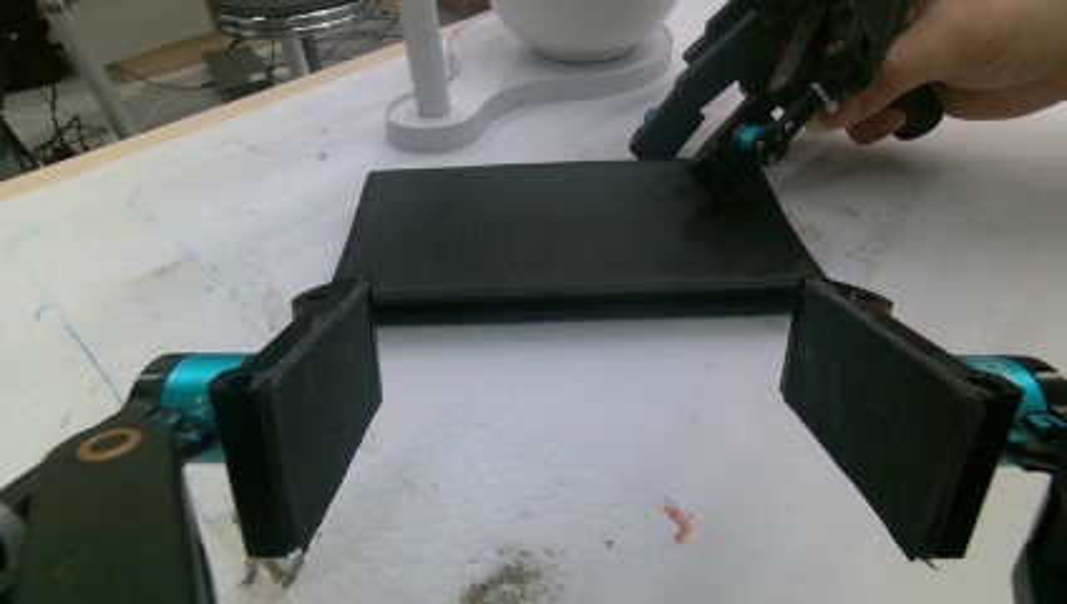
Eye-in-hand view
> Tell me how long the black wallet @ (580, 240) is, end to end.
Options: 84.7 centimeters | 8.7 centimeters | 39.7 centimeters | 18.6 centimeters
18.6 centimeters
